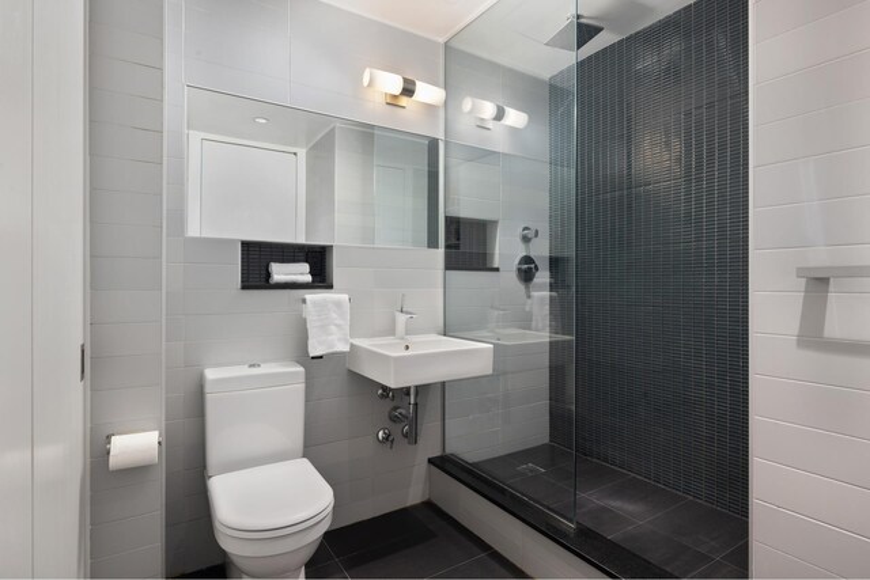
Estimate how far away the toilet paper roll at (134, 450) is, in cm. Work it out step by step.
Edges: (107, 452), (159, 447)
Actual size ≈ 16.3 cm
Size in pixels = sqrt((159 - 107)^2 + (452 - 447)^2) = 52 px
Focal length ≈ 450 px
Distance = focal length * actual size / size in pixels = 450 * 16.3 / 52 = 141.1 cm
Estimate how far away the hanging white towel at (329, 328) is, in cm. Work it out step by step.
Edges: (324, 292), (324, 355)
Actual size ≈ 29.3 cm
Size in pixels = 355 - 292 = 63 px
Distance = focal length * actual size / size in pixels = 450 * 29.3 / 63 = 209.3 cm
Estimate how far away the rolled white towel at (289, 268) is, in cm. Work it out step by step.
Edges: (268, 268), (310, 268)
Actual size ≈ 20.1 cm
Size in pixels = 310 - 268 = 42 px
Distance = focal length * actual size / size in pixels = 450 * 20.1 / 42 = 215.4 cm
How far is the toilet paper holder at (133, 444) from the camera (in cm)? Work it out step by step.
Edges: (106, 445), (160, 445)
Actual size ≈ 16.8 cm
Size in pixels = 160 - 106 = 54 px
Distance = focal length * actual size / size in pixels = 450 * 16.8 / 54 = 140.0 cm
